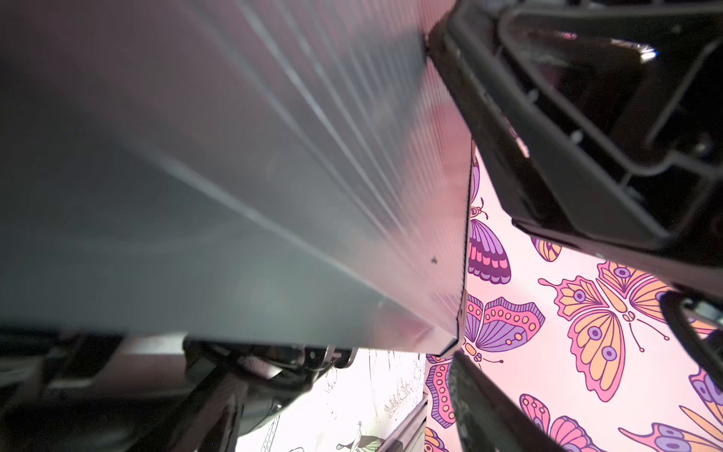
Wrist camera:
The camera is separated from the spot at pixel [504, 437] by 63 millimeters.
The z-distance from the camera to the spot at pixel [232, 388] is 82 millimeters.
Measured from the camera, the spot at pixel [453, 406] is 91 millimeters away.
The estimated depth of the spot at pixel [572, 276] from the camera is 486 millimeters.
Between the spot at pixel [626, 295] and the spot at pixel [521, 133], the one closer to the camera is the spot at pixel [521, 133].
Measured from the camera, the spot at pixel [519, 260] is 538 millimeters away.
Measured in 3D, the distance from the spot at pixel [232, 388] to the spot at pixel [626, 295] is 633 millimeters.
